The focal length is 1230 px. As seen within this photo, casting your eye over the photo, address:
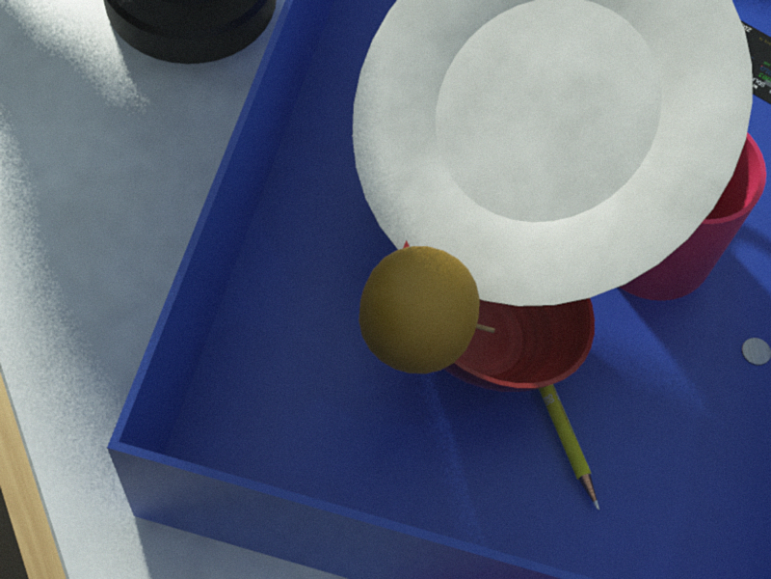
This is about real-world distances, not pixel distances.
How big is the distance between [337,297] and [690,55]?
261mm

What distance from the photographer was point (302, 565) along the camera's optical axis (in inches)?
27.78

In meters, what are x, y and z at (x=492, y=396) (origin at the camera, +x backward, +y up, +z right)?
(-0.758, -0.066, 0.066)

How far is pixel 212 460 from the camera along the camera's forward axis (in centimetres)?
72.7

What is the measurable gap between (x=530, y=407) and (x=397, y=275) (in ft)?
0.561

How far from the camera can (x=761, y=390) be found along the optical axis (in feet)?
2.537

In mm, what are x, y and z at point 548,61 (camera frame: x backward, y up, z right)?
(-718, 133, 96)

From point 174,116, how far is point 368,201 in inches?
7.07

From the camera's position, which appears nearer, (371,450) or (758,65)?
(371,450)

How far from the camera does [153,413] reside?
26.30 inches

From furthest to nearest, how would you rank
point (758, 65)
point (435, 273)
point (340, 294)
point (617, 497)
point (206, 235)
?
point (758, 65), point (340, 294), point (617, 497), point (206, 235), point (435, 273)

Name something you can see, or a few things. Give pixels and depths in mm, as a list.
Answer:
- coin (756, 351): 783 mm

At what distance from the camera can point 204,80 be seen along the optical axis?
852 millimetres

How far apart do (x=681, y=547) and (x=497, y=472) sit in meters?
0.116

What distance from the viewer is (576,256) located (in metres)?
0.684

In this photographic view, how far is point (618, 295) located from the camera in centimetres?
79.6

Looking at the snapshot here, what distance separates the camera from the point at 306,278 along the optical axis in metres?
0.785

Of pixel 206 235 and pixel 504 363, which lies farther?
pixel 504 363
